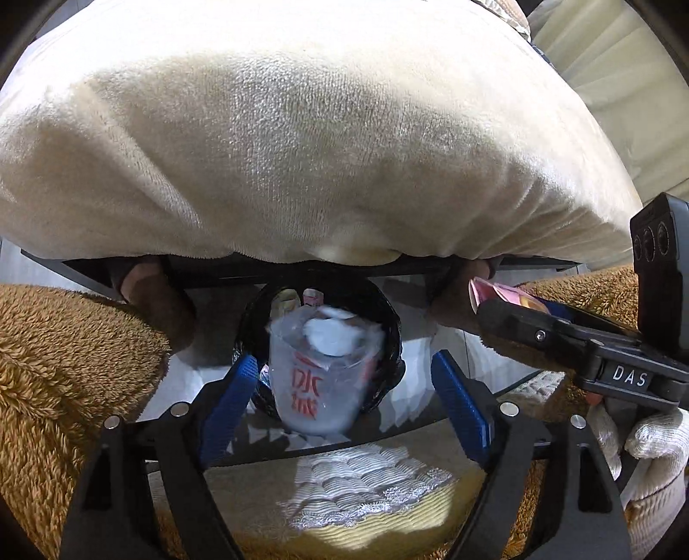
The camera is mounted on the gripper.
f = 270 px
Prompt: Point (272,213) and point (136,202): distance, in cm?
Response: I get 7.1 cm.

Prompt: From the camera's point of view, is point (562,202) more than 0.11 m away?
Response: Yes.

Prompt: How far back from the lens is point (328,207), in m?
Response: Estimated at 0.134 m.

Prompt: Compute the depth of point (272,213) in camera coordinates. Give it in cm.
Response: It's 13.0 cm away.

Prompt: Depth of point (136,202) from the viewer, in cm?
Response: It's 9.0 cm away.

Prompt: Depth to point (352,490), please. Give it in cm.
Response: It's about 24.6 cm away.

